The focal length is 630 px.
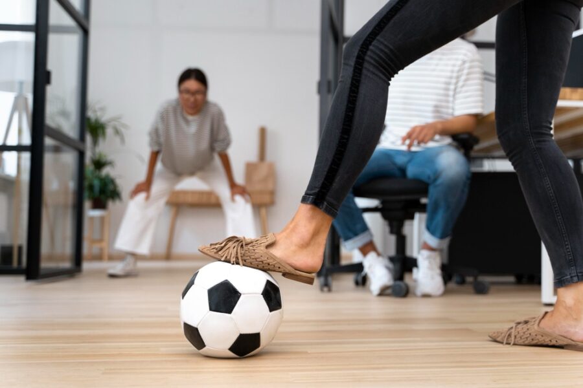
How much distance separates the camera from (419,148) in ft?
8.56

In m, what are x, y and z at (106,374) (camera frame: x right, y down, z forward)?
(-0.28, 0.27, 0.95)

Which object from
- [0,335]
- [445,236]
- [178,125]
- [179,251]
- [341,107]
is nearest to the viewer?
[341,107]

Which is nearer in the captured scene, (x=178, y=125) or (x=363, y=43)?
(x=363, y=43)

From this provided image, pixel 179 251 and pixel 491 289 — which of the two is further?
pixel 179 251

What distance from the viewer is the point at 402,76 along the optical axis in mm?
2703

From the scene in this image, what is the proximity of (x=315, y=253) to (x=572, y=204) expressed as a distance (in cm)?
50

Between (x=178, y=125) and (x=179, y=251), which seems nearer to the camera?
(x=178, y=125)

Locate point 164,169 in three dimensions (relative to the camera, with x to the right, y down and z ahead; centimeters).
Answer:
(-79, -15, 387)

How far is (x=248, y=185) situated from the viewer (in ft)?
20.0

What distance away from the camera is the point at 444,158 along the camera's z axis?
246 centimetres

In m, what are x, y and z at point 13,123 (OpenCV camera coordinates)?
(-1.41, -0.36, 3.19)

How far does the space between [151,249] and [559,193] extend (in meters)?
5.30

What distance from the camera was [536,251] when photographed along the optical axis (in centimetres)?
305

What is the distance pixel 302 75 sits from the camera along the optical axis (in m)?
6.37

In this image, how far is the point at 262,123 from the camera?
6316mm

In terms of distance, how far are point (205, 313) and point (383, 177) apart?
5.31 feet

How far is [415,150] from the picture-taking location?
260 cm

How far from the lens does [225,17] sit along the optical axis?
633 centimetres

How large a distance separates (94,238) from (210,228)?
1.10 metres

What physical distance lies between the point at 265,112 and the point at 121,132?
1439 millimetres

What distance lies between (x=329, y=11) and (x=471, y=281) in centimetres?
165

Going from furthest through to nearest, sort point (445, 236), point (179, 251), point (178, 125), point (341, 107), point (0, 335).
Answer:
1. point (179, 251)
2. point (178, 125)
3. point (445, 236)
4. point (0, 335)
5. point (341, 107)
